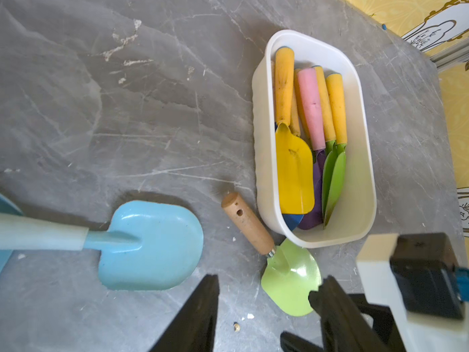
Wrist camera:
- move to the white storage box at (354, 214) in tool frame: right 12.5 cm / down 11.6 cm / forward 18.5 cm
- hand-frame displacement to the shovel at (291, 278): right 3.5 cm / down 16.8 cm / forward 13.2 cm
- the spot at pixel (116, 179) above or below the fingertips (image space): above
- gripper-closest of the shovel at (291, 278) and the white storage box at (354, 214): the shovel
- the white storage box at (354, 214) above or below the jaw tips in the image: above
